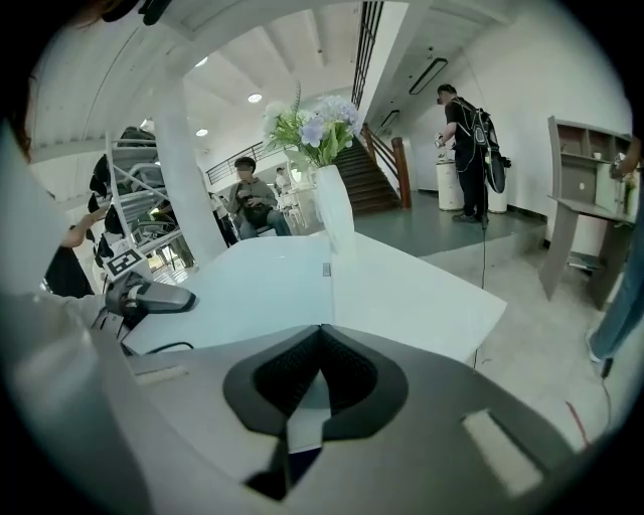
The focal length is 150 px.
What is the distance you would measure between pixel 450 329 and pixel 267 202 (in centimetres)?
174.6

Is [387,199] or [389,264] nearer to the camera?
[389,264]

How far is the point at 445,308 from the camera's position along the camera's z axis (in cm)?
16.1

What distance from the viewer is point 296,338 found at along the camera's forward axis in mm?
83

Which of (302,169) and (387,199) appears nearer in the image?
(302,169)

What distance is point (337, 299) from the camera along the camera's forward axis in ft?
0.79

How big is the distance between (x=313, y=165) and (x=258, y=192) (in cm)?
154.8

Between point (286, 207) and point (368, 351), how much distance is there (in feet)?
10.94

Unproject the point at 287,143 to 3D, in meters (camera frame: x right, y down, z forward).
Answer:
(-0.077, -0.243, 0.288)

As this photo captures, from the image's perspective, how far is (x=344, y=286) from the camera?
0.27 metres

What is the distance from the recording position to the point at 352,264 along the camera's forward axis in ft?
1.07

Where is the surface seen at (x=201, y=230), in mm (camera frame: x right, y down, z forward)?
(-1049, -198, 1117)

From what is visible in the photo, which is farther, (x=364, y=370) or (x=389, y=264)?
(x=389, y=264)

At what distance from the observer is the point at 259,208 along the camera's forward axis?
147.7 cm

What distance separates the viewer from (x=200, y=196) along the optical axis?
1.09m

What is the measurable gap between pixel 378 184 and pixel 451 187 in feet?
5.35

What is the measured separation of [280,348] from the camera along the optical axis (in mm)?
72

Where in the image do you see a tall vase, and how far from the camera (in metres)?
[331,216], 0.353 metres
